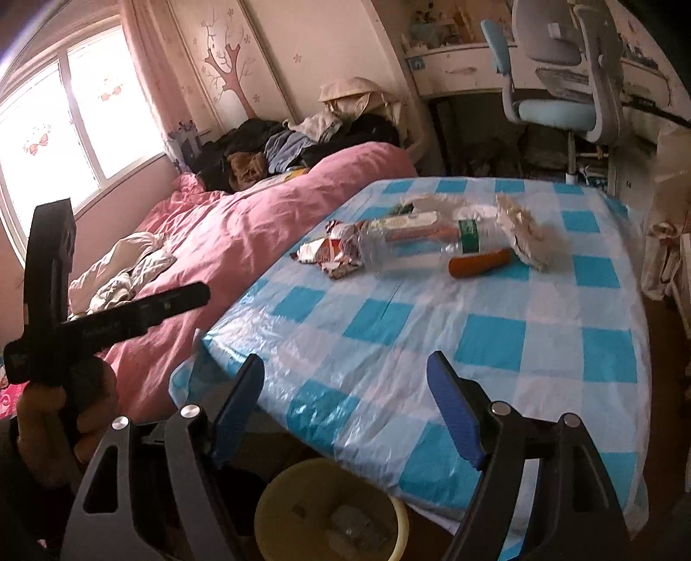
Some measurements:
[INFO] farther object (the bin at pixel (x=331, y=514) | the spot at (x=516, y=271)): the bin at pixel (x=331, y=514)
[INFO] farther object (the spot at (x=406, y=302) | the spot at (x=267, y=247)): the spot at (x=267, y=247)
[INFO] farther object (the spot at (x=344, y=206) | the spot at (x=236, y=308)): the spot at (x=344, y=206)
[INFO] farther object (the spot at (x=254, y=95) | the spot at (x=130, y=318)): the spot at (x=254, y=95)
[INFO] Euclidean distance the bin at pixel (x=331, y=514) to the spot at (x=130, y=318): 50.2 cm
